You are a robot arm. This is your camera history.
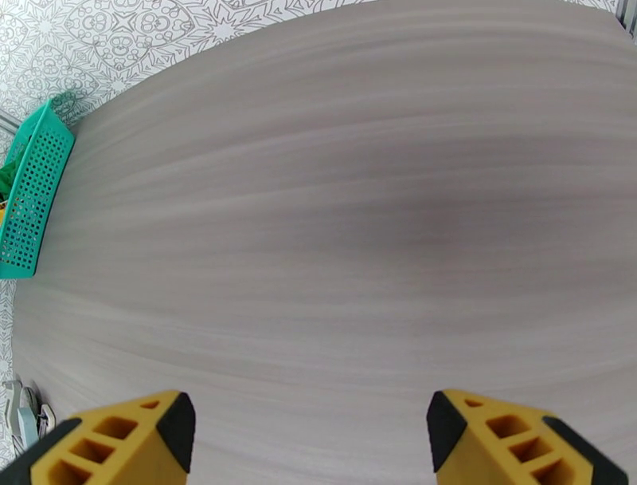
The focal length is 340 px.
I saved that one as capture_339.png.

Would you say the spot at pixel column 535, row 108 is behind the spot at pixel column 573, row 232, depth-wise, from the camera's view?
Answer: Yes
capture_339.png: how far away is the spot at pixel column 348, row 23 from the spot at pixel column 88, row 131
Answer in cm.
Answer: 48.3 cm
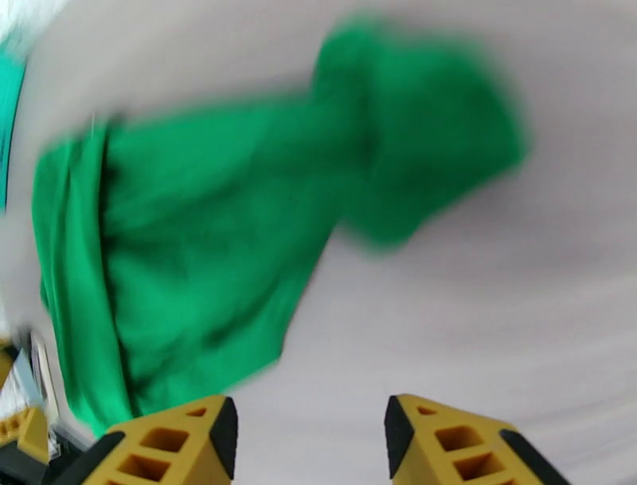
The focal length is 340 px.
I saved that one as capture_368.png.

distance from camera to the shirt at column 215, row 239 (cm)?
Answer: 18.2 cm
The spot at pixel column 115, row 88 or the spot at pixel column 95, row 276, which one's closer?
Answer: The spot at pixel column 95, row 276
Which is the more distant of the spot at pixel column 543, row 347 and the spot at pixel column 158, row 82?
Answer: The spot at pixel column 158, row 82
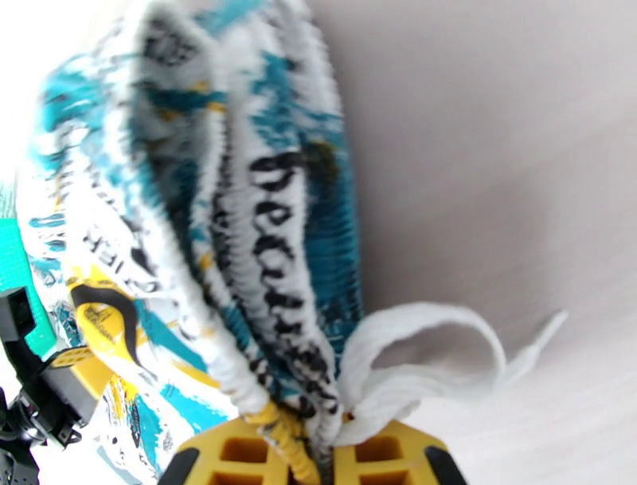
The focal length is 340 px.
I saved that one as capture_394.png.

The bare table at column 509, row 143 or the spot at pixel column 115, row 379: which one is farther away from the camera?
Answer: The spot at pixel column 115, row 379
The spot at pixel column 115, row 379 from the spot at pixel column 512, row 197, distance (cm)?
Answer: 28.7 cm
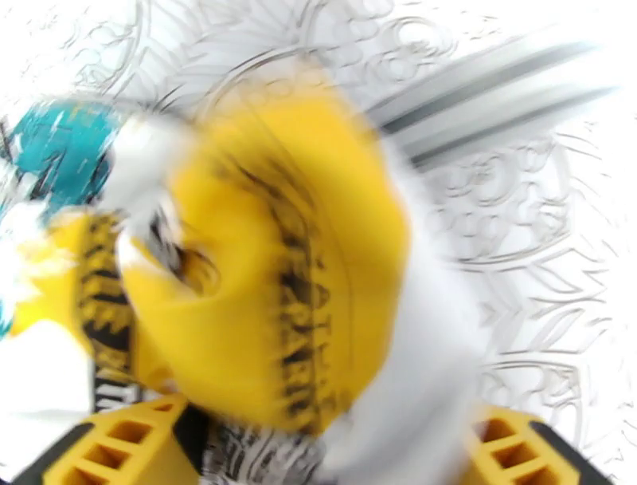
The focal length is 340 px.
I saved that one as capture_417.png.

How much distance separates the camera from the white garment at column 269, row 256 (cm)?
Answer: 7.0 cm
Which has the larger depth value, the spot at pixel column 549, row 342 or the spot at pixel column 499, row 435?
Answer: The spot at pixel column 549, row 342
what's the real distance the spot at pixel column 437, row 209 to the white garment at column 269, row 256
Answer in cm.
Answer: 11.0 cm
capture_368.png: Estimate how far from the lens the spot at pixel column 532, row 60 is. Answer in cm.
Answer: 12.3 cm
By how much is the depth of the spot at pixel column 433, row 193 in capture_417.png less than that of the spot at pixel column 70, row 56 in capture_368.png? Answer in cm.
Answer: 11.1 cm
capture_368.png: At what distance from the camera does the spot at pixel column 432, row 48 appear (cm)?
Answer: 14.1 cm
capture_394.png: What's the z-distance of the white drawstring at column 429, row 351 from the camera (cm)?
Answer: 9.4 cm
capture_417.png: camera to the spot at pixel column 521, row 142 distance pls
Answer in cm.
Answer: 12.2 cm
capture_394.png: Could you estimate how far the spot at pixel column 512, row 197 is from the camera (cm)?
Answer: 7.1 cm
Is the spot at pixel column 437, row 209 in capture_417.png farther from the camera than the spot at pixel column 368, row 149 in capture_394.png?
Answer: Yes
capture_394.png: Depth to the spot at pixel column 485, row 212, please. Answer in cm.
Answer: 7.6 cm
